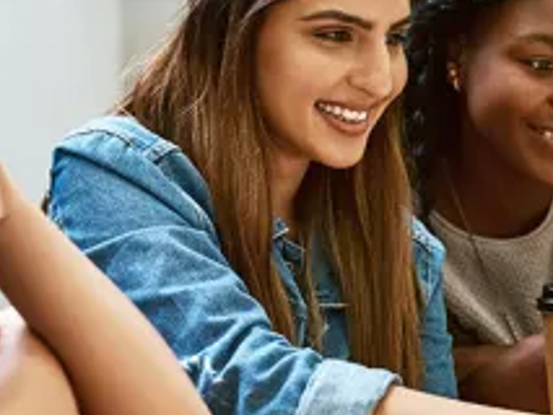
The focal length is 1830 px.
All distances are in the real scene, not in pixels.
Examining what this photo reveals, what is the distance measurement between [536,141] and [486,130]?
0.20ft

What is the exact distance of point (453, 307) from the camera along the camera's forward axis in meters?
1.99

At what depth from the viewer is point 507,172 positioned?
202 cm

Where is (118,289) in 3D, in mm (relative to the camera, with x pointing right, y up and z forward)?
(-122, -63, 1432)

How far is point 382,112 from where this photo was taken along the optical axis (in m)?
1.78

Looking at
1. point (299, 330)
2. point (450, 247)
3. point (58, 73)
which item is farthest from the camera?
point (58, 73)

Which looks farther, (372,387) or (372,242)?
(372,242)

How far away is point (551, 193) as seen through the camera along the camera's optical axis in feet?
6.70

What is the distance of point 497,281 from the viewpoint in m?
2.03

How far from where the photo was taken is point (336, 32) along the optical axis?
5.62 feet

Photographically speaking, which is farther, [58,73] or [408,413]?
[58,73]

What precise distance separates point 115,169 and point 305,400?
0.28 m

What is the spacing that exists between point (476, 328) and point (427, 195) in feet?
0.54

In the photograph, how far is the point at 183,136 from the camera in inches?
65.7

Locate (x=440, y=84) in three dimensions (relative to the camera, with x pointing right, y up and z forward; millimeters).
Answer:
(184, 139, 2053)

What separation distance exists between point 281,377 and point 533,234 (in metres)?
0.66

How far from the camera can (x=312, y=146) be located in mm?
1698

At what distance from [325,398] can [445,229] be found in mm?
630

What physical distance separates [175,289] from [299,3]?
327 mm

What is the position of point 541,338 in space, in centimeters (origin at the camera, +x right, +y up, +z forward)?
(26, -13, 181)

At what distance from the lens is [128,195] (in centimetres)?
155

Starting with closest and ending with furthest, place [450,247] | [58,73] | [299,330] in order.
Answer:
1. [299,330]
2. [450,247]
3. [58,73]

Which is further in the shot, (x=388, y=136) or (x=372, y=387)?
(x=388, y=136)
